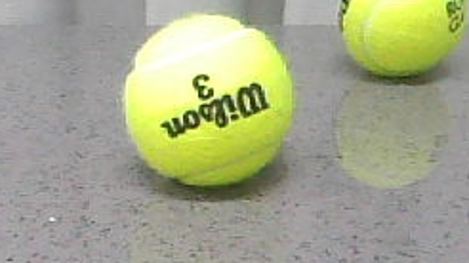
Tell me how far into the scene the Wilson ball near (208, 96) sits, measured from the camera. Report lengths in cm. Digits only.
35.8
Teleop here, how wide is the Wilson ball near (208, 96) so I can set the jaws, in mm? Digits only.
68
